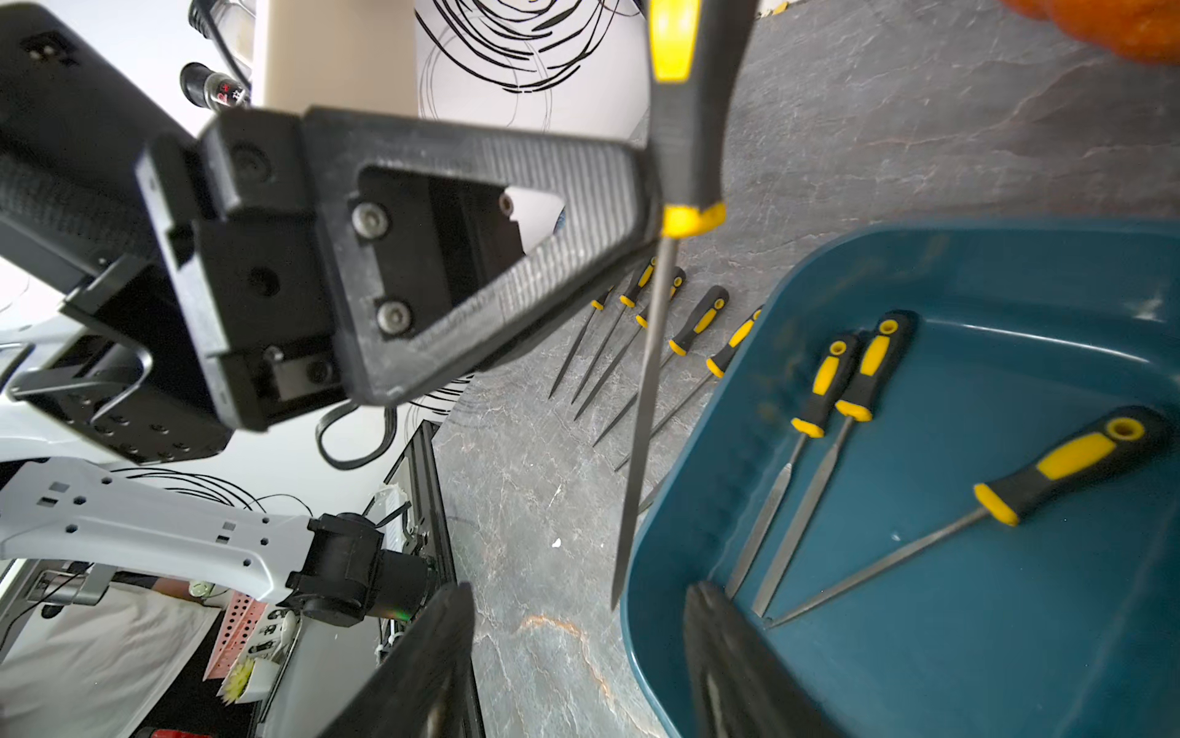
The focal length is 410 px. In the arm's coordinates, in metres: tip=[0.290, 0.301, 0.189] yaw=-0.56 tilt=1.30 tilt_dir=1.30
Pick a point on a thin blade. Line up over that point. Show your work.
Thin blade: pixel (825, 470)
Spot straight below the gripper: (855, 678)
Offset right in the picture ≈ 0.022 m, after correcting for the viewing angle (in raw pixels, the point is left of the landing spot)
Offset up in the picture ≈ 0.087 m
Picture right, in the arm's axes = (cos(yaw), sin(yaw)) = (cos(-0.56), sin(-0.56)) = (0.847, -0.531)
Picture up, in the arm's axes = (-sin(yaw), cos(yaw)) = (0.531, 0.847)
Move = offset right × picture right + offset up × picture up = 0.022 × (0.847, -0.531) + 0.087 × (0.531, 0.847) = (0.065, 0.062) m
Target = tip + move = (0.290, 0.301) + (0.065, 0.062) = (0.355, 0.363) m
Distance to move = √(0.065² + 0.062²) = 0.090 m
Already lined up (within 0.02 m)? 0.090 ≥ 0.02, so no
